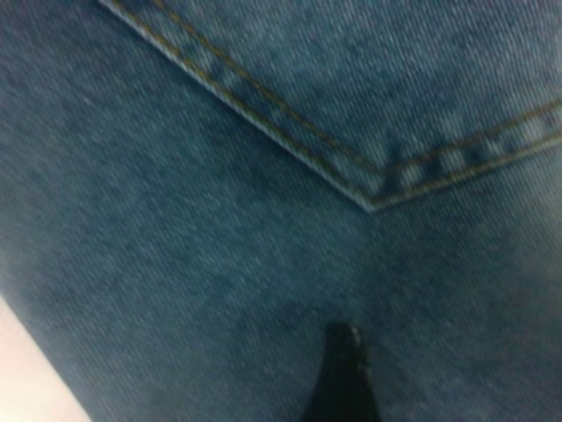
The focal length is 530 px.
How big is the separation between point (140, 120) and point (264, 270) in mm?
46

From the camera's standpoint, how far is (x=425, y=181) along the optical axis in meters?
0.124

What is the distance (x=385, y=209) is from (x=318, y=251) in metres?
0.018

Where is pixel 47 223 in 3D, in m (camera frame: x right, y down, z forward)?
(-0.055, 0.002, 0.130)

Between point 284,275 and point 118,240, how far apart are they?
4.1 centimetres

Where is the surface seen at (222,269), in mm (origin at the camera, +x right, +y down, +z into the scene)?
(-13, 13, 129)

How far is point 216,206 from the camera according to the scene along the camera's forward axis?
0.420ft

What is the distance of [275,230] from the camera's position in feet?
0.419

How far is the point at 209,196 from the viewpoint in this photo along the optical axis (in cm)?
12.8

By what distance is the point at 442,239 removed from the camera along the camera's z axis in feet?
0.410

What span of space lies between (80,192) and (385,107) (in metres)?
0.075

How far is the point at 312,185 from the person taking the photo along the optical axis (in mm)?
126

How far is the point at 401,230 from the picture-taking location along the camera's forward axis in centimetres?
12.5

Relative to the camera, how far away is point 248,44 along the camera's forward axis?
0.410 ft

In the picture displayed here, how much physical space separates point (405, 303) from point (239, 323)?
40 millimetres

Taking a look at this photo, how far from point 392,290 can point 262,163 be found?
0.142 ft

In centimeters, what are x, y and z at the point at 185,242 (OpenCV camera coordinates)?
(-2.2, 0.6, 12.9)

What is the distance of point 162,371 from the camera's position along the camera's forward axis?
13.1cm
